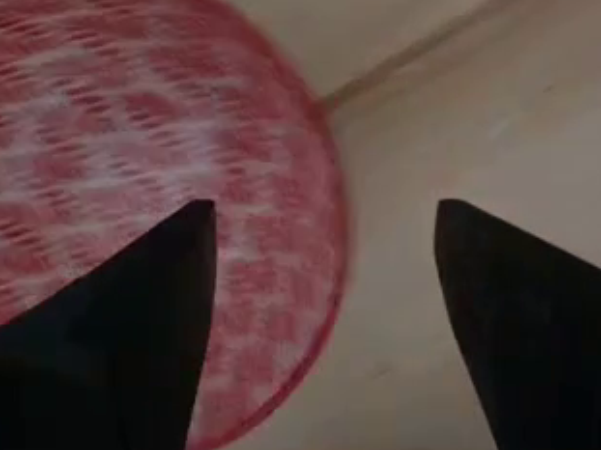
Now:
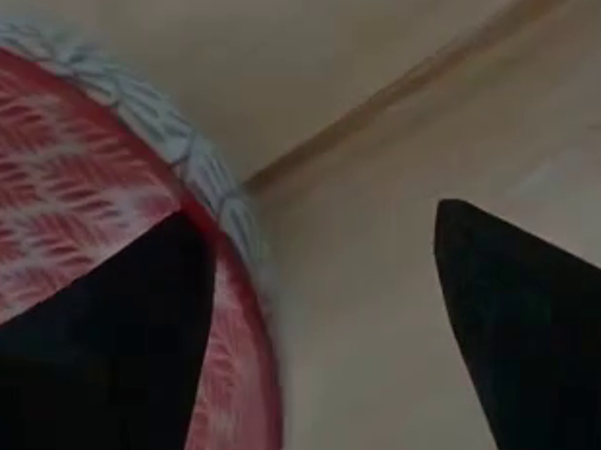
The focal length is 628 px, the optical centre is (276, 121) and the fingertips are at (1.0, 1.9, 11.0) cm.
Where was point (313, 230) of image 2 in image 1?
[344, 158]
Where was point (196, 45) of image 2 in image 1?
[261, 9]
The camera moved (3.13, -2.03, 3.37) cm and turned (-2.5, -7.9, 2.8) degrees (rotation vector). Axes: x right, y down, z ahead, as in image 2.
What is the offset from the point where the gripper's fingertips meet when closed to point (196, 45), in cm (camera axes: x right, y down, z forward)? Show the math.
Match in image 1: (261, 9)
Lens distortion: small
With the camera's turn undone = (261, 9) rotated by (2.5, 7.9, -2.8) degrees = (342, -22)
Shift in x = 342 - 196 = 146 px
Pixels from centre = 342 - 276 = 66 px
Depth = (focal length * move right - pixels from centre * move ahead) / shift = (628 * 3.13 - 66 * 3.37) / 146 = (1965.64 - 222.42) / 146 = 1743.22 / 146 = 11.9 cm
Right of the camera = (x - centre x) * depth / focal length = (196 - 276) * 11.9 / 628 = -1.5 cm
Down from the camera = (y - centre y) * depth / focal length = (45 - 121) * 11.9 / 628 = -1.4 cm
Offset = (right, down, depth) - fingertips = (-1.5, -1.4, 11.9) - (1.0, 1.9, 11.0) = (-2.5, -3.3, 0.9) cm
Between the fingers? no
